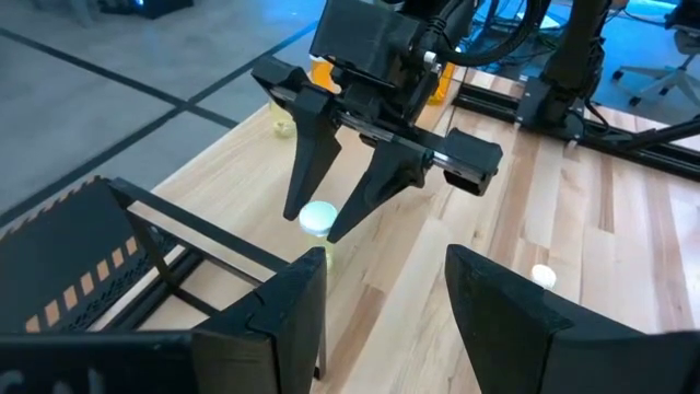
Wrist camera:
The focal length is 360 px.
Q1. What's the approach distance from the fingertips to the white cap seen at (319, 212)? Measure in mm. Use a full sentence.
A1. For the fingertips to be even with the white cap seen at (319, 212), the arm must advance 130 millimetres.

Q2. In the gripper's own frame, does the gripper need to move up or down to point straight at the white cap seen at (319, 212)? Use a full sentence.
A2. In the gripper frame, pointing straight at the white cap seen at (319, 212) requires the gripper to move down.

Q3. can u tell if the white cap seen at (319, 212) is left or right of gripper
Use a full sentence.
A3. From the hand's current position, the white cap seen at (319, 212) is to the left.

